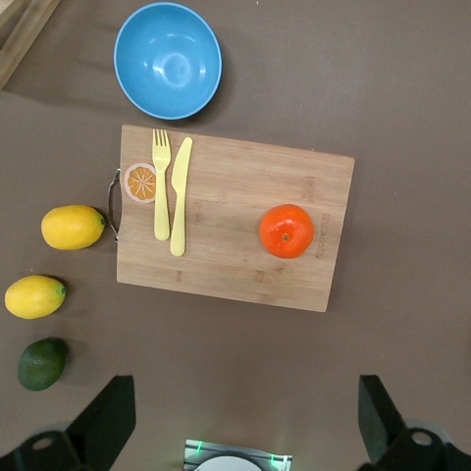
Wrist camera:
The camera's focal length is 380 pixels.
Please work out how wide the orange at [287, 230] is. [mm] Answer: It's about 73mm across.
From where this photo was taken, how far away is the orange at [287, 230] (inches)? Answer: That's 19.9in.
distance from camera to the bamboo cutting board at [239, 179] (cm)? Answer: I'd estimate 54.9cm.
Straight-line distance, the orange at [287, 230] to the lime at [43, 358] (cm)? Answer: I'd say 43.3cm.
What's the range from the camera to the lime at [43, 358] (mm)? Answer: I'd say 589mm.
